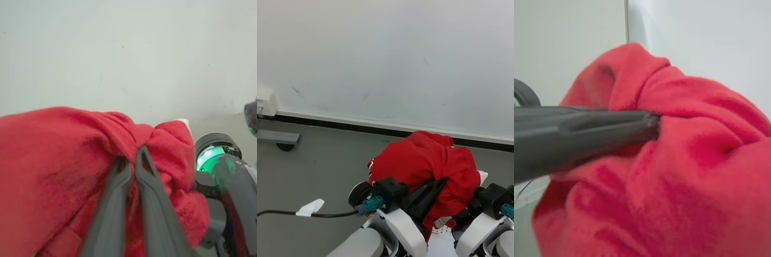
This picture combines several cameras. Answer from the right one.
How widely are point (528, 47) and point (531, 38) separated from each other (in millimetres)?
29

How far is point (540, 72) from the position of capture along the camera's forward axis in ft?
2.035

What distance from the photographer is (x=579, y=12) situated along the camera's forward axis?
61.6cm

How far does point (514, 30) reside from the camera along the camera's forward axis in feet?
1.813

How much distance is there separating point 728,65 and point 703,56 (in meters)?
0.115

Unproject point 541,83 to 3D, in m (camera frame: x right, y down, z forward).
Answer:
(-0.327, -0.148, 0.628)

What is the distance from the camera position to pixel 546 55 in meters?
0.611

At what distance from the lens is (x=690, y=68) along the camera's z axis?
0.732 metres

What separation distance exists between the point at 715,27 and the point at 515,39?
0.618m

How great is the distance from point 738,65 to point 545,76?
25.05 inches

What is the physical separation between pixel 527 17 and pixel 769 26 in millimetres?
683

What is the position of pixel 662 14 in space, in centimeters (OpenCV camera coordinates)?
(8.5, -49.2, 78.1)

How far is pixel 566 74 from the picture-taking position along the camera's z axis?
0.653m

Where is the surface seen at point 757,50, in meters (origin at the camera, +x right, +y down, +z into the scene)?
(0.340, -0.234, 0.492)

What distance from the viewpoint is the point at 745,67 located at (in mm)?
534

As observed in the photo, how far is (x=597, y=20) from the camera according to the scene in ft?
2.124

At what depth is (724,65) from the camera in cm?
59.7

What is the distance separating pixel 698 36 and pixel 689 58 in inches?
3.51
